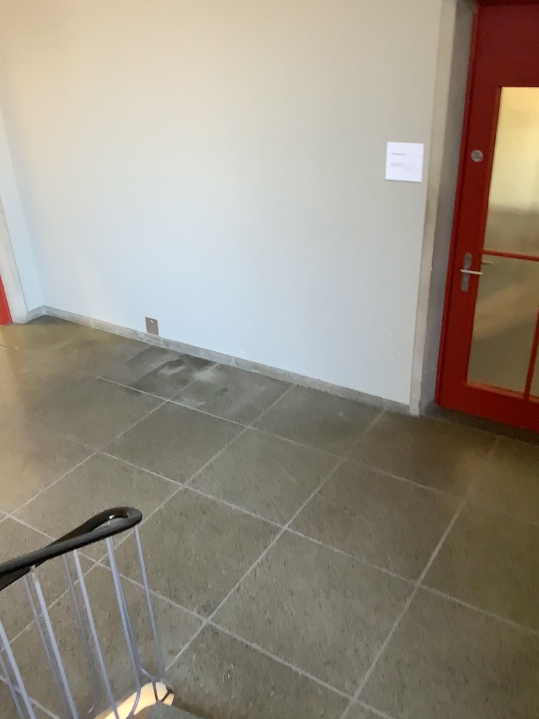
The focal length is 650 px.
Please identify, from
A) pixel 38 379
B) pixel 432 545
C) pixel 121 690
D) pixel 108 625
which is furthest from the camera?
pixel 38 379

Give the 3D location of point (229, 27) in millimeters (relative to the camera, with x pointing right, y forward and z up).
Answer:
(-237, 3851, 1957)

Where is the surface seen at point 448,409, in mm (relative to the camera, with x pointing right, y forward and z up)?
(1163, 4282, -328)

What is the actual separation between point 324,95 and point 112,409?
8.04 feet

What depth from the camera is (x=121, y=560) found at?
3159 millimetres

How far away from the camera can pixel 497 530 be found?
3.34 m

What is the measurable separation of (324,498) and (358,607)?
0.74 metres

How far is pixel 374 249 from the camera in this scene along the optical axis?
3969 mm

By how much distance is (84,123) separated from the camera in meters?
4.83

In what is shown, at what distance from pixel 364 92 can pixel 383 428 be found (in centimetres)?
201

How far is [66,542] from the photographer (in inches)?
76.0

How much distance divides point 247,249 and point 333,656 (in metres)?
2.68

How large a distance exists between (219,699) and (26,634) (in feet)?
3.07

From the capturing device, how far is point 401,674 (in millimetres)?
2655

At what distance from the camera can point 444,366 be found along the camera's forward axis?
4191mm

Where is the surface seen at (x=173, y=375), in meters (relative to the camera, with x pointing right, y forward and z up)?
(-0.72, 4.88, -0.12)

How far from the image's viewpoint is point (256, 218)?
14.2 ft

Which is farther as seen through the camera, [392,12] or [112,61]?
[112,61]

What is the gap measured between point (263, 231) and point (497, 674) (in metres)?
2.88

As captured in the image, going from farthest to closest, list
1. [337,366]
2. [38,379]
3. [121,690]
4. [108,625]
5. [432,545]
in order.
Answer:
[38,379], [337,366], [432,545], [108,625], [121,690]

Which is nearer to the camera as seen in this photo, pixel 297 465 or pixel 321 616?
pixel 321 616

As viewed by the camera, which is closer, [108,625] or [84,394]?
[108,625]

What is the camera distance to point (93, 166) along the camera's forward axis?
4949mm
